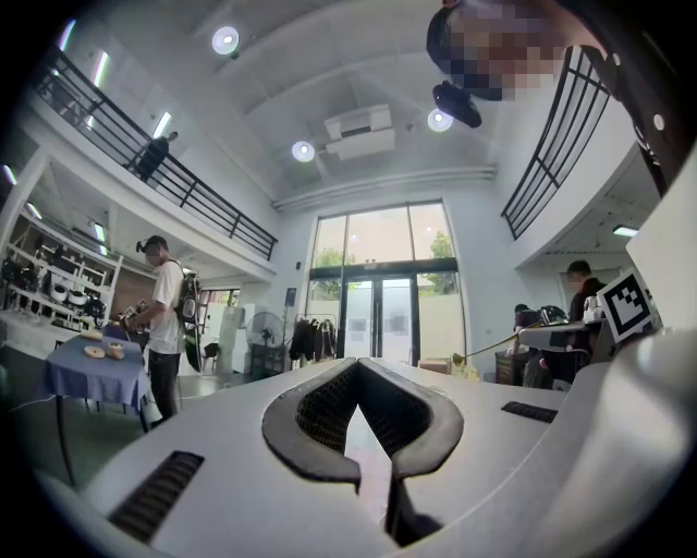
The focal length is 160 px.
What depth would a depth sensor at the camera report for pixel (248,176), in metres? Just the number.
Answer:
3.40
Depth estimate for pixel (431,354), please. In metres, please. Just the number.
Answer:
2.77
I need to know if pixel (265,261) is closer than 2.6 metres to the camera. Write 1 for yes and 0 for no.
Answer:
0
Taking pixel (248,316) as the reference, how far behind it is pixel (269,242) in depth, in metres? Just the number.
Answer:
0.70
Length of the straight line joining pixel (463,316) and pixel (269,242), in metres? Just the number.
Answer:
4.92
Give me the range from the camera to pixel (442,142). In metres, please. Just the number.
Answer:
3.16
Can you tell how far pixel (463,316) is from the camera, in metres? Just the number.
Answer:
2.75
